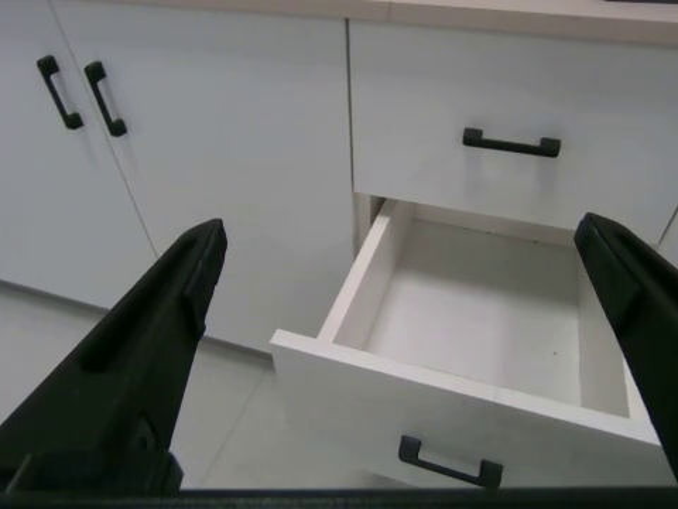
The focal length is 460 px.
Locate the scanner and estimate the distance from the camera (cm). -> I can't find the scanner in this picture.
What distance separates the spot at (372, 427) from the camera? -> Close to 46.3 cm.
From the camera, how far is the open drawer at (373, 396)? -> It's about 42.8 cm away.
